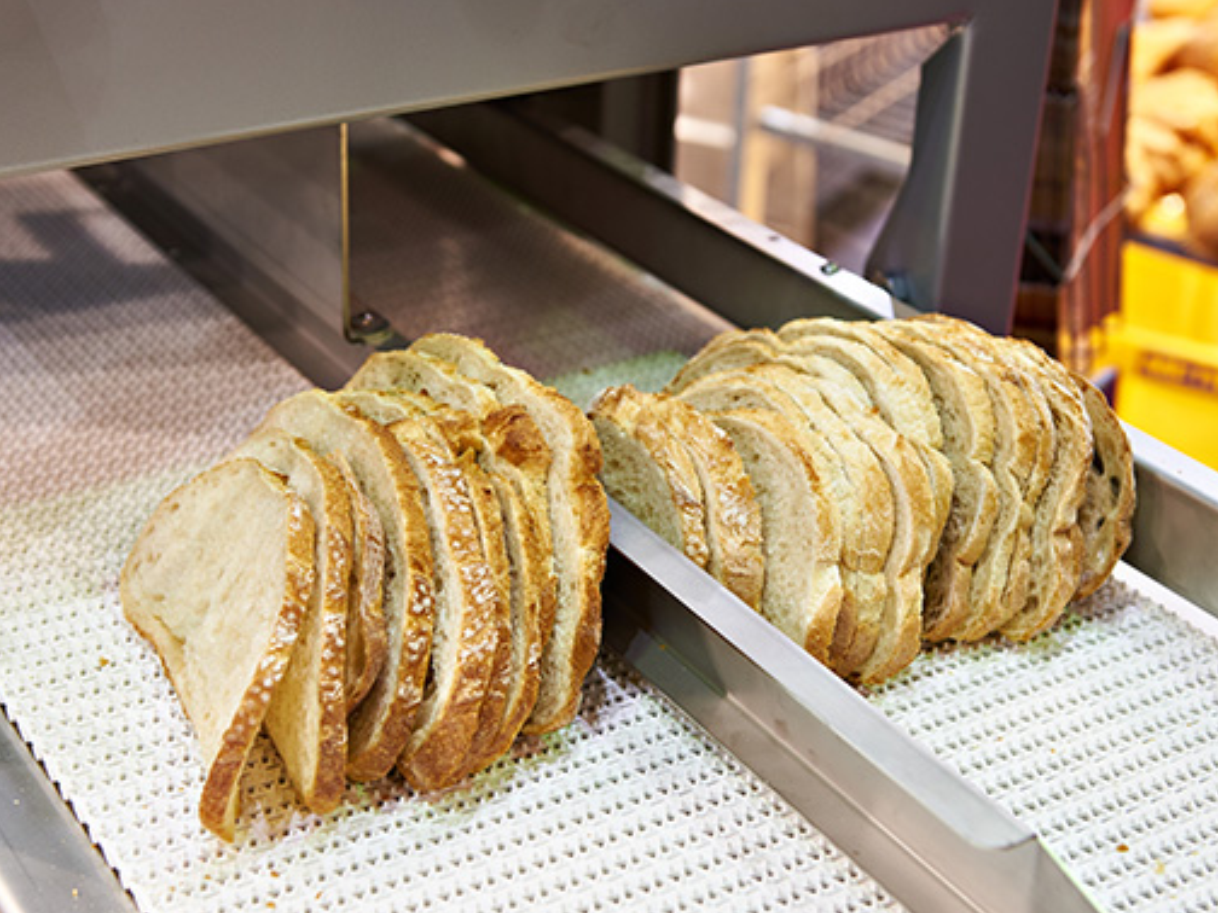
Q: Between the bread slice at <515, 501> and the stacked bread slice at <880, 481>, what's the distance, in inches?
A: 5.1 inches
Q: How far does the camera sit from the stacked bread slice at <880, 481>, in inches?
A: 31.8 inches
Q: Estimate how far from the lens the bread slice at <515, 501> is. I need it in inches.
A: 30.6 inches
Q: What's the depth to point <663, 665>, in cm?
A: 80.2 centimetres
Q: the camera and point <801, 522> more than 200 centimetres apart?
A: no
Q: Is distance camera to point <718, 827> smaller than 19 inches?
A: no
